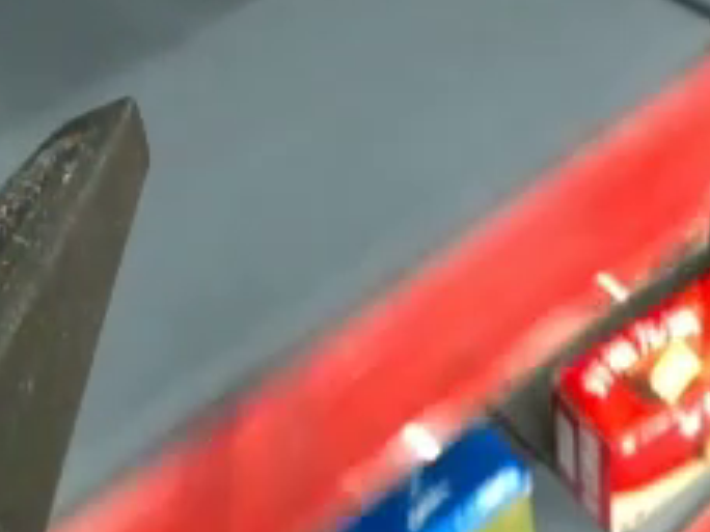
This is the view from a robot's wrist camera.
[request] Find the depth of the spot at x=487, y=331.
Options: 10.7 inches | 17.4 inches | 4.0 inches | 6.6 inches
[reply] 10.7 inches
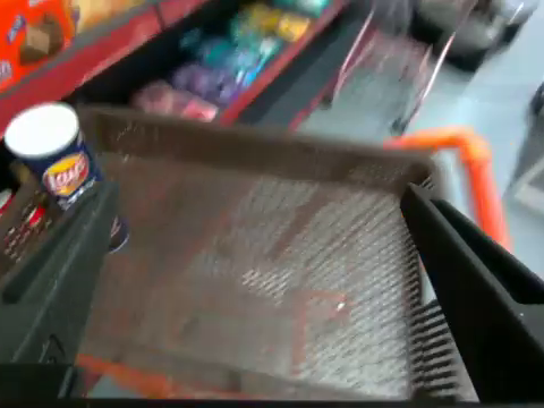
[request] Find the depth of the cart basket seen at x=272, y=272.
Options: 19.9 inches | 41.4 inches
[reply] 19.9 inches
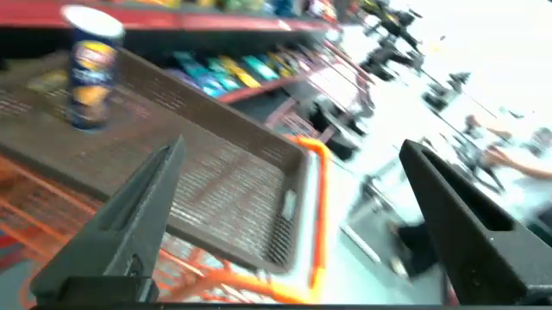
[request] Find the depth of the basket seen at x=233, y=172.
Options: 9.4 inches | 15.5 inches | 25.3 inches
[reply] 25.3 inches
